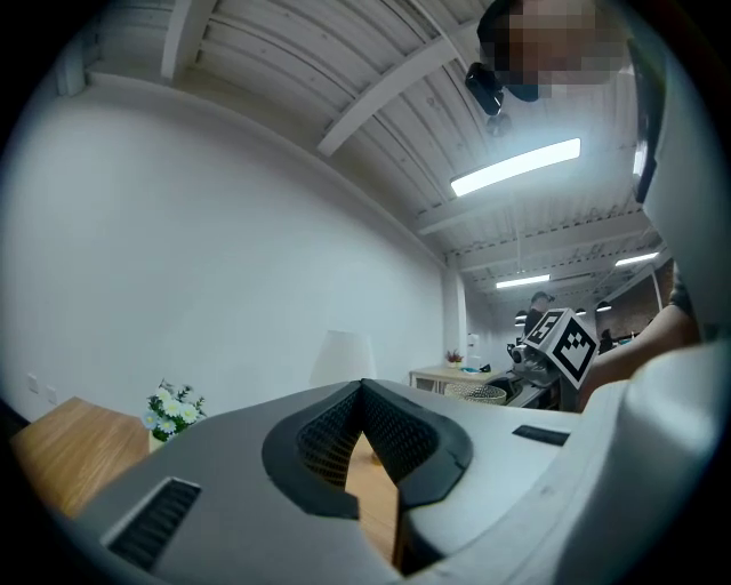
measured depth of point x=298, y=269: 110.8 cm
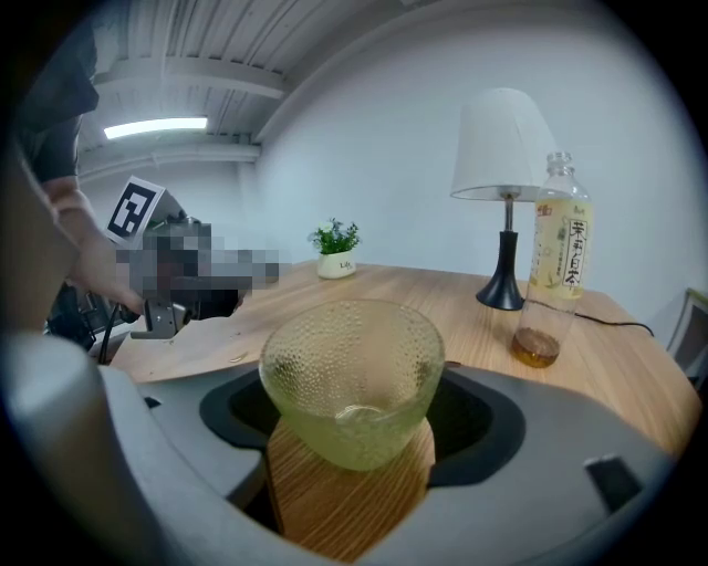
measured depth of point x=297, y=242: 184.0 cm
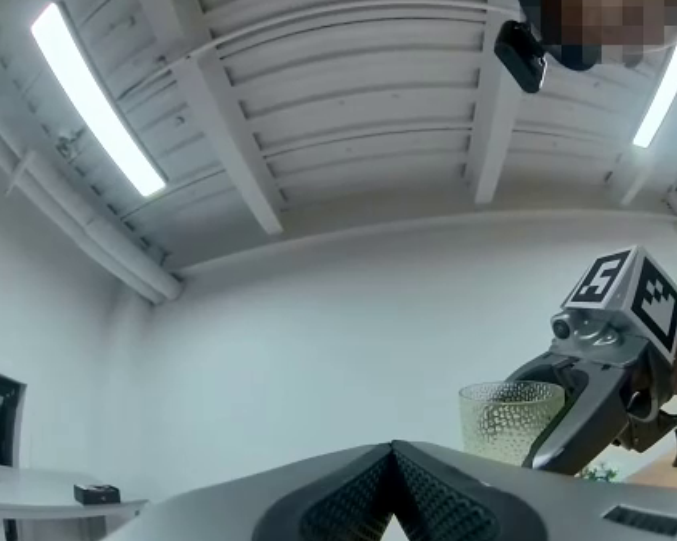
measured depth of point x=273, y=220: 169.9 cm
